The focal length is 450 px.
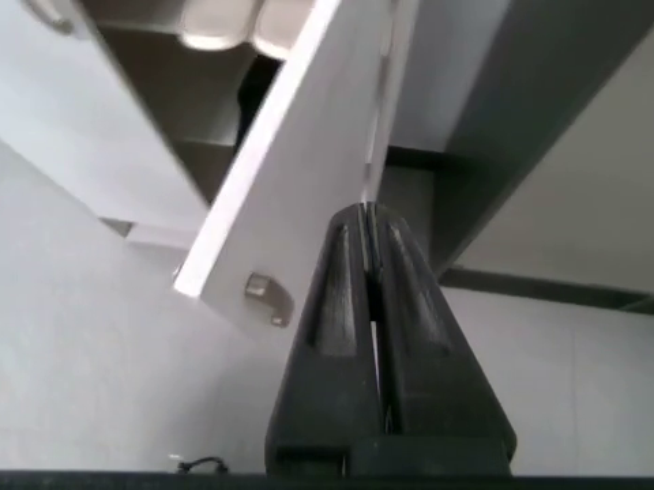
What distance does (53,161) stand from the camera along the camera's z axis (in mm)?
682

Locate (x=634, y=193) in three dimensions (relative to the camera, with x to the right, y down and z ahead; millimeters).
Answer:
(366, -61, 523)

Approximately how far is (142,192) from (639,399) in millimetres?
1112

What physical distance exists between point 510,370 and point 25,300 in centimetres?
113.3

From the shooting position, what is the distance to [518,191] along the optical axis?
0.529 m

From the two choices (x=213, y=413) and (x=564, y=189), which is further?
(x=213, y=413)

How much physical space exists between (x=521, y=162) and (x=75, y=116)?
1.739 feet

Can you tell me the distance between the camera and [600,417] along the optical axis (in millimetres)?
961

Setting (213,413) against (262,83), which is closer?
(262,83)

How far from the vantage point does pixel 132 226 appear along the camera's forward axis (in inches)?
41.62

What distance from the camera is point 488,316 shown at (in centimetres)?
102.2

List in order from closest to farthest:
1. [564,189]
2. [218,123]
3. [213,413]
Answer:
[564,189], [218,123], [213,413]

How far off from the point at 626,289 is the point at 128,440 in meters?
1.079

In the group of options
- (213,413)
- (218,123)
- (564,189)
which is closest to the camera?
(564,189)

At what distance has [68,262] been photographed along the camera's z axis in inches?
42.27

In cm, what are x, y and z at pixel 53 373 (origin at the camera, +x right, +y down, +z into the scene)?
(-62.1, 29.3, 101.9)

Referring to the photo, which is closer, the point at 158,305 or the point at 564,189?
the point at 564,189

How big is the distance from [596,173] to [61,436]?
1.126m

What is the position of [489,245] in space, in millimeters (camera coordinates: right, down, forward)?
(260, 1, 711)

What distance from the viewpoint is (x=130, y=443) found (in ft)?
3.192

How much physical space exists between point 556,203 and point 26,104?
0.659 m

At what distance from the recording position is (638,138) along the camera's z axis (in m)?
0.425

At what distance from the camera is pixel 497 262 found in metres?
0.781
